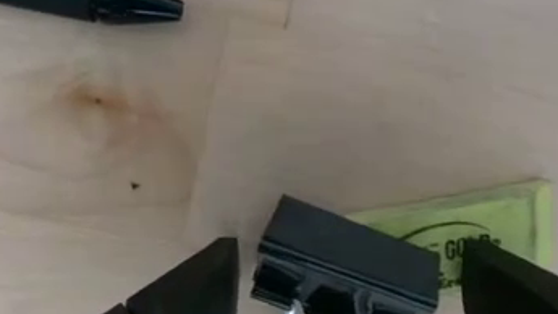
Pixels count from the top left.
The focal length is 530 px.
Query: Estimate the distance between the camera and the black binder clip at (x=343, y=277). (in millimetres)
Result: 87
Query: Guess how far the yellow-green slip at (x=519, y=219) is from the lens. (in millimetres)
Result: 105
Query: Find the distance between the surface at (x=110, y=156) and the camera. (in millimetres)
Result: 96
